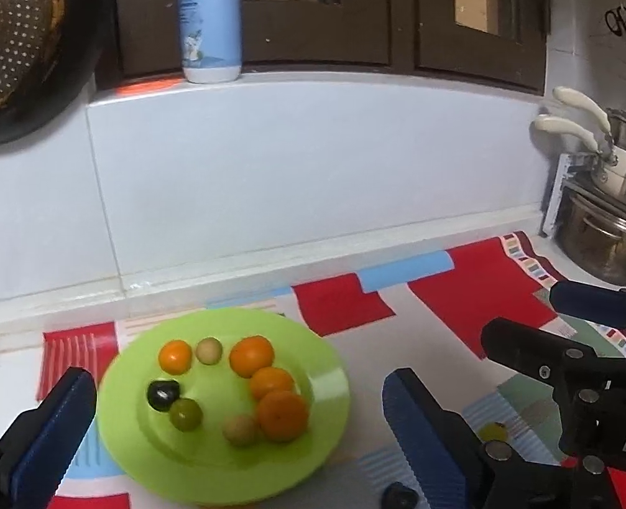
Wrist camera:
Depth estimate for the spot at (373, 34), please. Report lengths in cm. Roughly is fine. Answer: 43 centimeters
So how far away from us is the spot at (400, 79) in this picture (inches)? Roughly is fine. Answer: 17 inches
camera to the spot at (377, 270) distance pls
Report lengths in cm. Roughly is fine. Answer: 48 centimeters
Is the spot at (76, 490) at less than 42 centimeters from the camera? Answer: yes
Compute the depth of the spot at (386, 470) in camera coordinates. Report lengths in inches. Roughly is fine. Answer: 10 inches
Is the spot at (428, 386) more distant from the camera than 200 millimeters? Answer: yes
